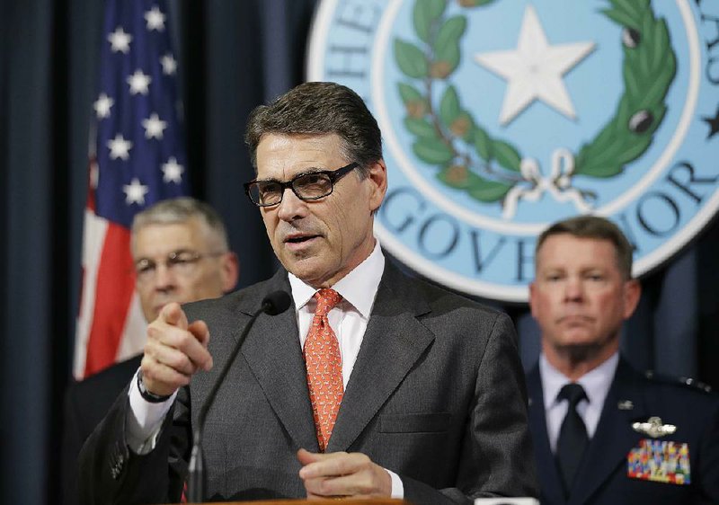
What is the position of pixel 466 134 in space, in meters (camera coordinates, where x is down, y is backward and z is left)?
(-0.45, -4.27, -0.41)

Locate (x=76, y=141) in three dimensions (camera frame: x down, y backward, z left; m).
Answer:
(-0.44, -4.49, 1.13)

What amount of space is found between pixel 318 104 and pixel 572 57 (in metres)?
2.06

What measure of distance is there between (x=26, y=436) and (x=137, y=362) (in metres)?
0.65

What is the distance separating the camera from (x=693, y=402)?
3732 millimetres

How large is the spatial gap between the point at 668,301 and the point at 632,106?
28.7 inches

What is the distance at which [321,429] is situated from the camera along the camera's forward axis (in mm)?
2270

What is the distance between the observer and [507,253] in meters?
4.13

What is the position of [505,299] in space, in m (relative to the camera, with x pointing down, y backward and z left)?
(0.17, -4.08, -0.53)

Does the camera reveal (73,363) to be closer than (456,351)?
No

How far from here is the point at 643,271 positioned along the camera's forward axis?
158 inches

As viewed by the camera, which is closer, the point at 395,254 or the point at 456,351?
the point at 456,351

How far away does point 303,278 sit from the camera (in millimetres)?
2404

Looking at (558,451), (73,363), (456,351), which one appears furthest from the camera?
(73,363)

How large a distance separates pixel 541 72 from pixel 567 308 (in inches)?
38.4

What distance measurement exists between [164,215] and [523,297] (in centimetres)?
133

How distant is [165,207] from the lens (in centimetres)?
407

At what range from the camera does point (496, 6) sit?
4.25 metres

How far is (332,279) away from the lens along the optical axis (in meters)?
2.46

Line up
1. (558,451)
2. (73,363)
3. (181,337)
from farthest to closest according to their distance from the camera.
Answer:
(73,363)
(558,451)
(181,337)

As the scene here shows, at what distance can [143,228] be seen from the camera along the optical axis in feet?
13.4

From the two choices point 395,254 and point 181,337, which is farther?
point 395,254

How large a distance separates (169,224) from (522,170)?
131cm
